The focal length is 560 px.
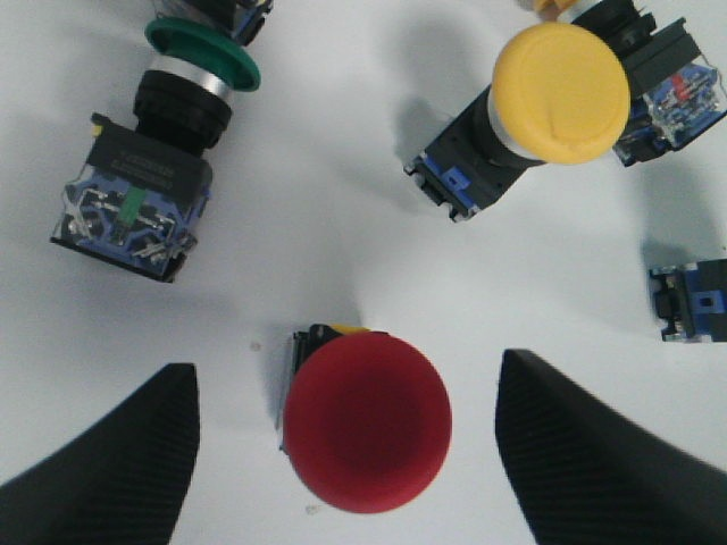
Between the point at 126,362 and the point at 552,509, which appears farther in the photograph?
the point at 126,362

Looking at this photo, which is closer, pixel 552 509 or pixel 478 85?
pixel 552 509

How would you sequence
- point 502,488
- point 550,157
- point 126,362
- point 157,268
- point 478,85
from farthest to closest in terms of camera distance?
point 478,85, point 502,488, point 126,362, point 157,268, point 550,157

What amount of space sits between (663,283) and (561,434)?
168mm

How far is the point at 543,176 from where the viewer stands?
9.46 inches

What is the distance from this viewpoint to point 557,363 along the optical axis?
23.0 cm

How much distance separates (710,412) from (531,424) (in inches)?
7.37

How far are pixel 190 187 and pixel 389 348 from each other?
0.289ft

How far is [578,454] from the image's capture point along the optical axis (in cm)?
8.3

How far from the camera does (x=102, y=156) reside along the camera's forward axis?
0.578 ft

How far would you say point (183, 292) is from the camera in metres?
0.206

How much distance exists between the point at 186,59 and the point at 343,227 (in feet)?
0.271

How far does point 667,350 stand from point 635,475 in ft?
0.639

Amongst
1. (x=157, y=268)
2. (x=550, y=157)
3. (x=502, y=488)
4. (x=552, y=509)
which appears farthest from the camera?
(x=502, y=488)

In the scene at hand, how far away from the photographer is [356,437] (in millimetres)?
128

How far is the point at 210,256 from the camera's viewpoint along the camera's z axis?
0.687 feet

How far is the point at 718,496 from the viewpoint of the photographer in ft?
0.214

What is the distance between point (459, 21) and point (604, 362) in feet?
0.517

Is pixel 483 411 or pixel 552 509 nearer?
pixel 552 509

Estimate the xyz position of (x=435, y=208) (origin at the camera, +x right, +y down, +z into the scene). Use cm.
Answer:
(3.0, -1.6, 22.8)

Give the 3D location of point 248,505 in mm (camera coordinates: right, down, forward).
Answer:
(-41, 93, 201)

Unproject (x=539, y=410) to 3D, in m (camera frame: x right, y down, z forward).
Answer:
(0.031, 0.028, 0.097)

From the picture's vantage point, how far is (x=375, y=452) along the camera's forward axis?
0.128m
